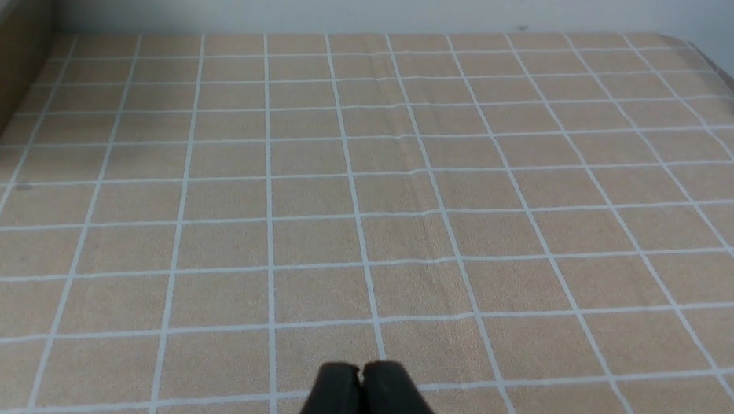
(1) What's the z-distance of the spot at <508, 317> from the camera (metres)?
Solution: Looks like 0.334 metres.
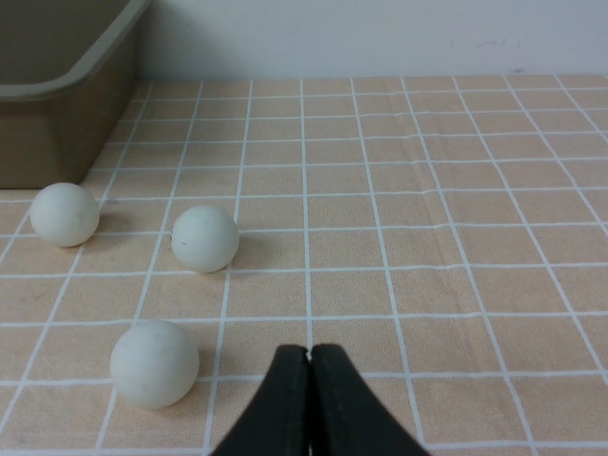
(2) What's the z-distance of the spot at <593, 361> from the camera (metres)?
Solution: Looks like 0.291 metres.
